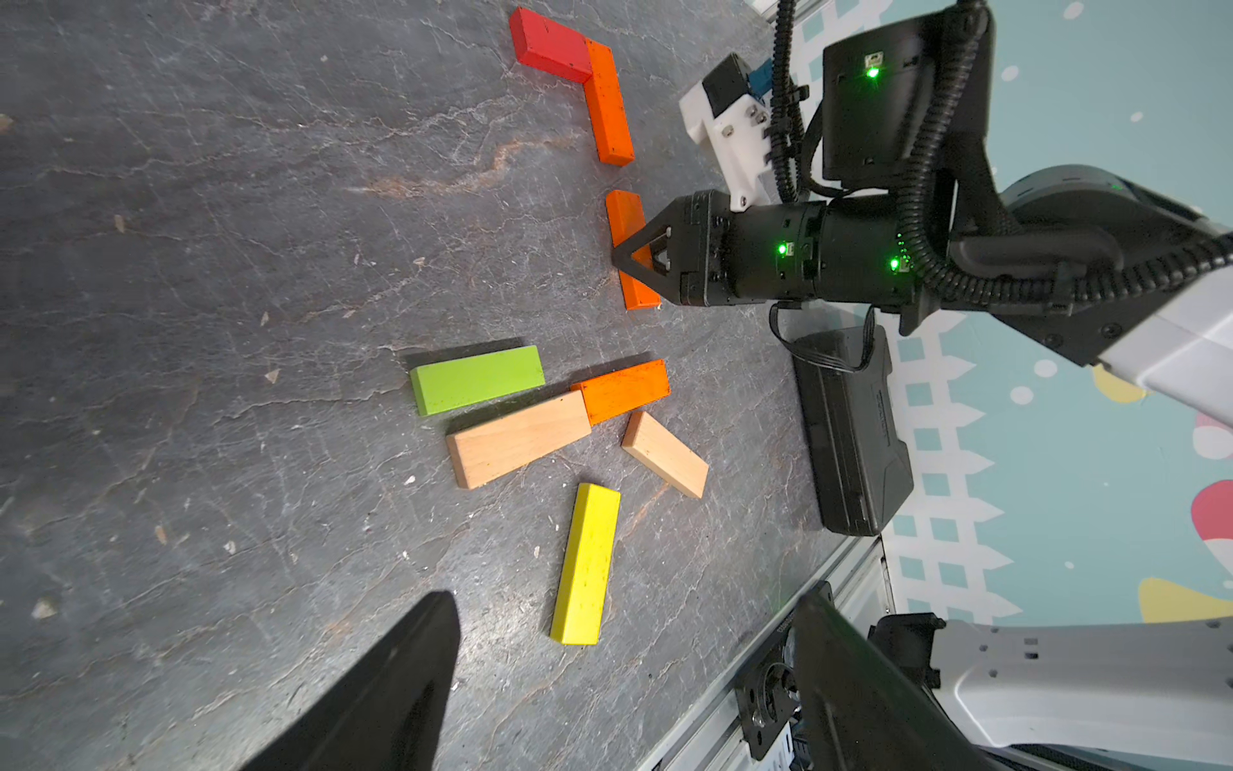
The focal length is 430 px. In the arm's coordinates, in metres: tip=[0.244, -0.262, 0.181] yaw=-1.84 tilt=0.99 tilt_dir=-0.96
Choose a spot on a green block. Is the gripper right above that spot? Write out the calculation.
Green block: pixel (456, 383)
Spot straight below the gripper: (389, 544)
Gap right in the picture ≈ 0.021 m
Gap up in the picture ≈ 0.077 m
Picture right, in the arm's axes = (cos(yaw), sin(yaw)) = (cos(-1.84), sin(-1.84)) = (-0.266, -0.964)
Picture up, in the arm's axes = (-sin(yaw), cos(yaw)) = (0.964, -0.266)
Move = gap right × picture right + gap up × picture up = 0.021 × (-0.266, -0.964) + 0.077 × (0.964, -0.266) = (0.069, -0.041) m
Goal = tip + move = (0.244, -0.262) + (0.069, -0.041) = (0.313, -0.303) m
Distance to move = √(0.069² + (-0.041)²) = 0.080 m
Lined up (within 0.02 m)? 0.080 ≥ 0.02, so no
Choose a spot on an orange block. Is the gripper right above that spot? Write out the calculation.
Orange block: pixel (618, 392)
Spot straight below the gripper: (389, 544)
Gap right in the picture ≈ 0.140 m
Gap up in the picture ≈ 0.088 m
Picture right, in the arm's axes = (cos(yaw), sin(yaw)) = (cos(-1.84), sin(-1.84)) = (-0.266, -0.964)
Picture up, in the arm's axes = (-sin(yaw), cos(yaw)) = (0.964, -0.266)
Move = gap right × picture right + gap up × picture up = 0.140 × (-0.266, -0.964) + 0.088 × (0.964, -0.266) = (0.048, -0.158) m
Goal = tip + move = (0.244, -0.262) + (0.048, -0.158) = (0.292, -0.420) m
Distance to move = √(0.048² + (-0.158)²) = 0.165 m
Lined up (within 0.02 m)? 0.165 ≥ 0.02, so no
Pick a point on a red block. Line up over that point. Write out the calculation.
Red block: pixel (550, 46)
Spot straight below the gripper: (389, 544)
Gap right in the picture ≈ 0.066 m
Gap up in the picture ≈ 0.318 m
Picture right, in the arm's axes = (cos(yaw), sin(yaw)) = (cos(-1.84), sin(-1.84)) = (-0.266, -0.964)
Picture up, in the arm's axes = (-sin(yaw), cos(yaw)) = (0.964, -0.266)
Move = gap right × picture right + gap up × picture up = 0.066 × (-0.266, -0.964) + 0.318 × (0.964, -0.266) = (0.289, -0.148) m
Goal = tip + move = (0.244, -0.262) + (0.289, -0.148) = (0.533, -0.410) m
Distance to move = √(0.289² + (-0.148)²) = 0.325 m
Lined up before moving (within 0.02 m)? 0.325 ≥ 0.02, so no
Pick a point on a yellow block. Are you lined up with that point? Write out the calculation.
Yellow block: pixel (593, 531)
Spot straight below the gripper: (389, 544)
Gap right in the picture ≈ 0.119 m
Gap up in the picture ≈ -0.001 m
Picture right, in the arm's axes = (cos(yaw), sin(yaw)) = (cos(-1.84), sin(-1.84)) = (-0.266, -0.964)
Picture up, in the arm's axes = (-sin(yaw), cos(yaw)) = (0.964, -0.266)
Move = gap right × picture right + gap up × picture up = 0.119 × (-0.266, -0.964) + (-0.001) × (0.964, -0.266) = (-0.033, -0.114) m
Goal = tip + move = (0.244, -0.262) + (-0.033, -0.114) = (0.211, -0.376) m
Distance to move = √((-0.033)² + (-0.114)²) = 0.119 m
Lined up (within 0.02 m)? 0.119 ≥ 0.02, so no
